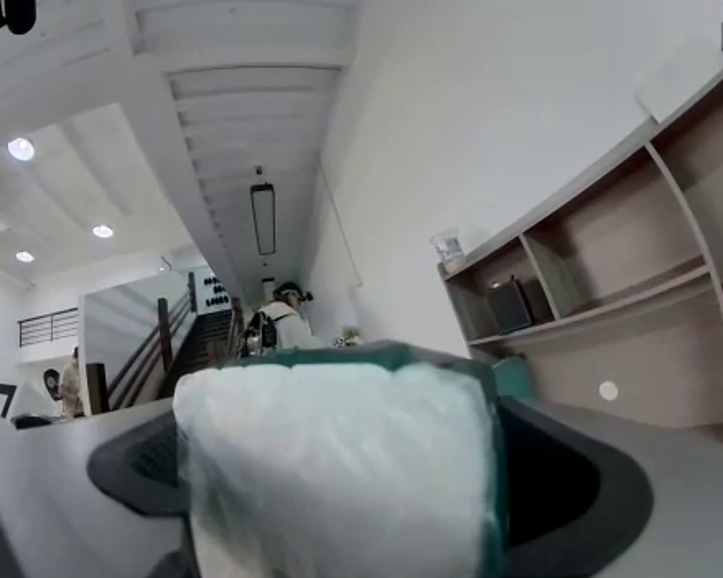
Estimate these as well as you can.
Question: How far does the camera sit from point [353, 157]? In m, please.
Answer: Maybe 1.517 metres.

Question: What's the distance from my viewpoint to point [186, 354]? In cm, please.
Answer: That's 419.8 centimetres.

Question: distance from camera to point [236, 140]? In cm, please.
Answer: I'd say 169.5 centimetres.

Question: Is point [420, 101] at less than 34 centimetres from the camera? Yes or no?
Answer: No.

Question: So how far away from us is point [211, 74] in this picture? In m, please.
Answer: Around 1.124 metres.

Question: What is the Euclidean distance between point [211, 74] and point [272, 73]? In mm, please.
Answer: Just about 402 millimetres.

